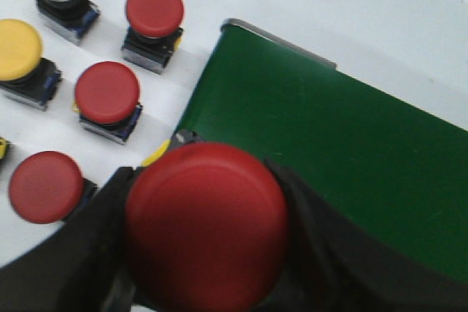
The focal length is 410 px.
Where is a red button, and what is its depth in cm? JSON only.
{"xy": [155, 9], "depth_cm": 26.2}
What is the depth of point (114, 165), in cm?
30.3
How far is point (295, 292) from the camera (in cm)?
9.2
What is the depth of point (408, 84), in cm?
36.1
